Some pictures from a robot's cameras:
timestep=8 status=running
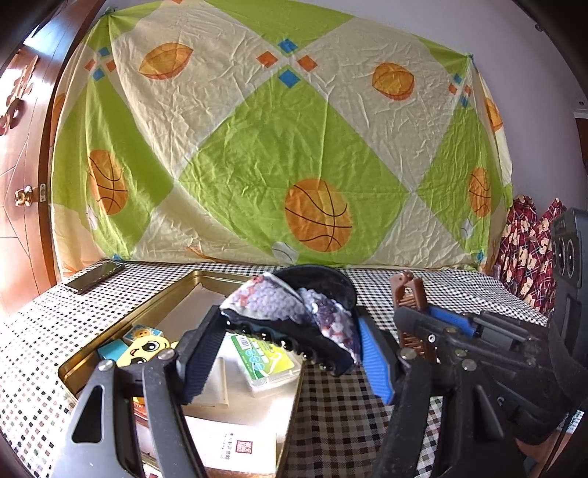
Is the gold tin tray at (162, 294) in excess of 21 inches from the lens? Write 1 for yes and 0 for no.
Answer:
0
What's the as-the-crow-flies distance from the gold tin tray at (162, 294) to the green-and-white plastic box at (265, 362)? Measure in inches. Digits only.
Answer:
6.7
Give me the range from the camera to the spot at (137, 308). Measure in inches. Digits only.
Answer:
8.5
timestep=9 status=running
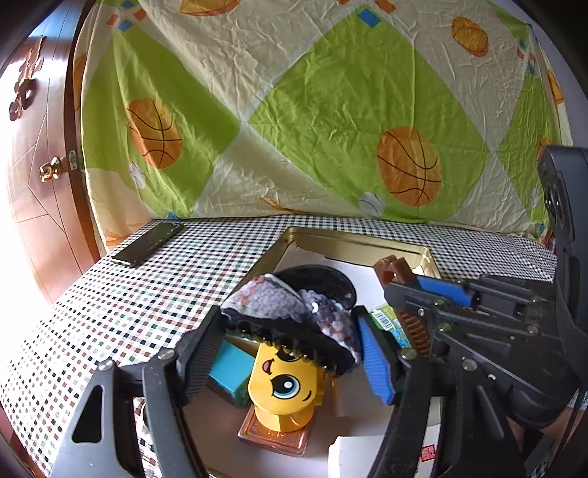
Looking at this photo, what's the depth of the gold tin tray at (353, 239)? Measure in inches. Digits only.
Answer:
11.4
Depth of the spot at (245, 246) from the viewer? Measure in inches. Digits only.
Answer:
14.2
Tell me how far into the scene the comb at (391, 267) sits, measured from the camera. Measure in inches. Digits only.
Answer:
5.9
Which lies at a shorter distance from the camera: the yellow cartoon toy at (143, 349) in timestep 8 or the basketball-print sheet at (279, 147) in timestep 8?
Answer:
yellow cartoon toy
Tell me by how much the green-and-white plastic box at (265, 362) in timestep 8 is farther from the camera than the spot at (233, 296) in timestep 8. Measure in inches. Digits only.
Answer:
3.3
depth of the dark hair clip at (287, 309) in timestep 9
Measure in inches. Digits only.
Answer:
3.9
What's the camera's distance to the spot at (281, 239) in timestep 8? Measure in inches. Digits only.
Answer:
19.2
